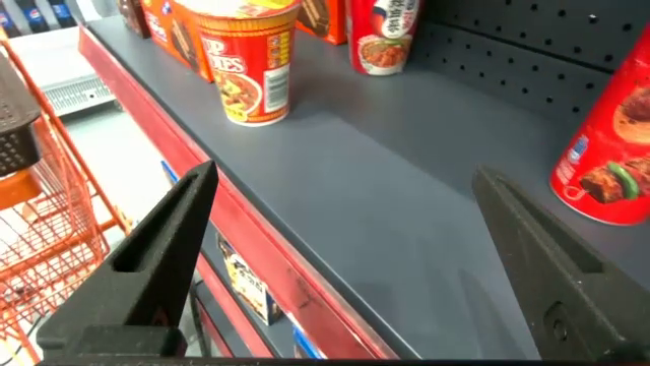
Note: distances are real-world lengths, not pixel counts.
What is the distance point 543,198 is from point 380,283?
16.0 centimetres

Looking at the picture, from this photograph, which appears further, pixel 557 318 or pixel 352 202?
pixel 352 202

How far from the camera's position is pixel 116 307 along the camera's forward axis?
67mm

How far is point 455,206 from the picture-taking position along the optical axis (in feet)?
0.790

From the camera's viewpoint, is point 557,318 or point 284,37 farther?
point 284,37

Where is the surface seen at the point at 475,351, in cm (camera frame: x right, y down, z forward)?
(8.2, 9.1, 17.8)

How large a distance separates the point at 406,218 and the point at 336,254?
58 millimetres

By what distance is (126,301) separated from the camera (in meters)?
0.068

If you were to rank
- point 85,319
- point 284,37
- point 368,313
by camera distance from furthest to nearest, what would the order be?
point 284,37 → point 368,313 → point 85,319

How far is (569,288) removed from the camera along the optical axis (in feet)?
0.247

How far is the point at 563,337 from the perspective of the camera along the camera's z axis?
0.257ft

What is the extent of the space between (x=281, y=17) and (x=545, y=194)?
249mm

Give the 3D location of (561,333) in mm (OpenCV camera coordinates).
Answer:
(57, 36, 79)

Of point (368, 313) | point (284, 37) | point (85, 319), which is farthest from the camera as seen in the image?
point (284, 37)

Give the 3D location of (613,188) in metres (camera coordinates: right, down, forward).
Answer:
(0.199, 0.004, 0.226)

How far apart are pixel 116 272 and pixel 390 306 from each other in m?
0.154

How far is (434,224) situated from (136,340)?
202 millimetres

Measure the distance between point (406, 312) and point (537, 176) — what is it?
7.02 inches

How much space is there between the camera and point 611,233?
24.0 cm

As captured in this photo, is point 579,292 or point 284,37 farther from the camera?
point 284,37

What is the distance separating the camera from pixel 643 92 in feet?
0.633

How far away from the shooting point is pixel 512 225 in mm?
98

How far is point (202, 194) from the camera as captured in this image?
107mm
